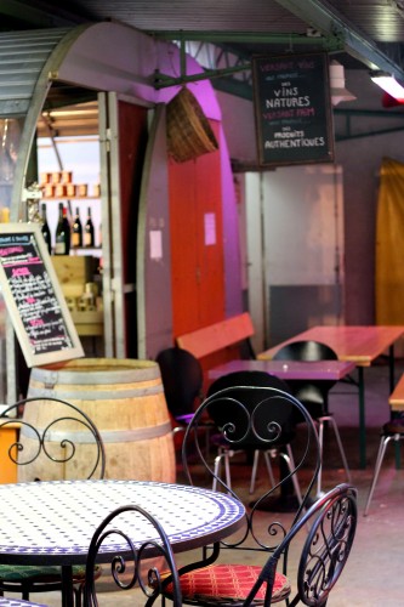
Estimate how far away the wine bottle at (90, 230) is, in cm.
935.2
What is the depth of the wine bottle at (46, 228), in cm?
860.9
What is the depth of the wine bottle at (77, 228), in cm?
922.7
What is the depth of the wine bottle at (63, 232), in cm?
880.5
